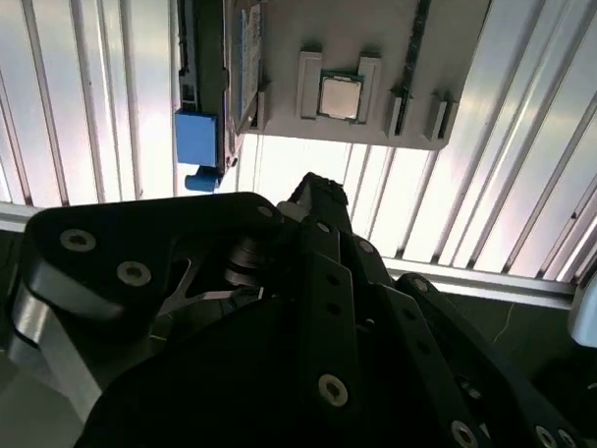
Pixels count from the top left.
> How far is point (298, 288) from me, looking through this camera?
90 mm
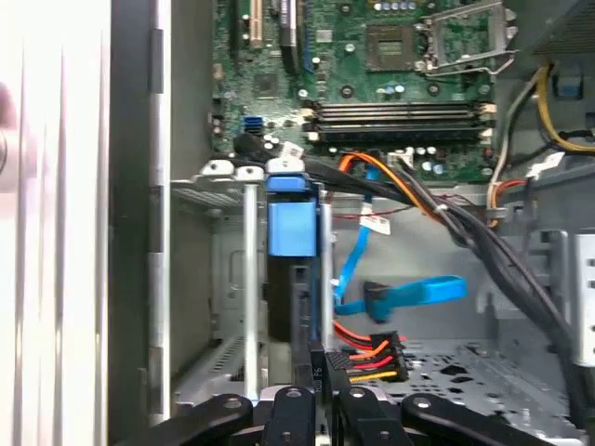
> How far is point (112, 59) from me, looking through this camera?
172 mm
